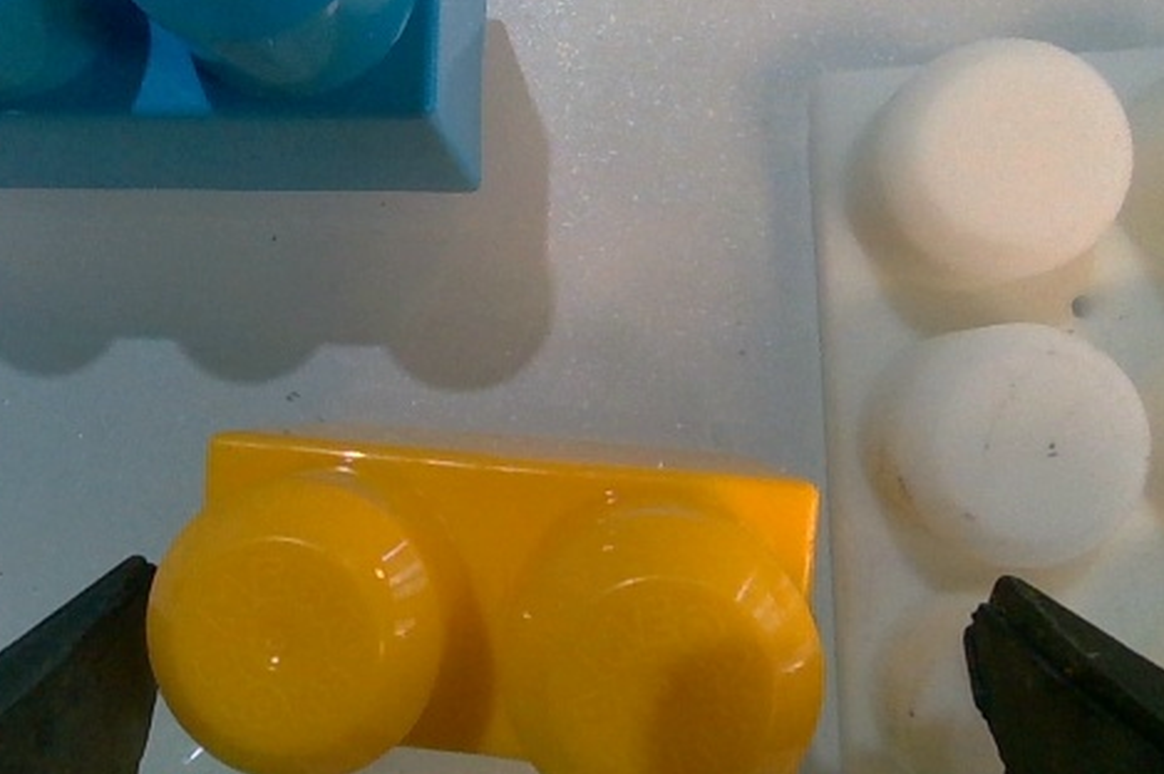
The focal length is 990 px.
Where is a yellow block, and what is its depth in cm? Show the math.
Pixel: (586, 616)
Endpoints: (153, 593), (820, 657)
Size in the image = sqrt((820 - 153)^2 + (657 - 593)^2) = 670 px
Real size: about 5.6 cm
Depth = focal length * real size / size in the image = 990 * 5.6 / 670 = 8.3 cm
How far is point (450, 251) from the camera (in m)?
0.146
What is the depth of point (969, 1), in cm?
13.7
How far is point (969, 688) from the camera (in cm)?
10.6
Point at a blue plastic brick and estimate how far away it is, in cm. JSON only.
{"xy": [145, 120], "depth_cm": 10.7}
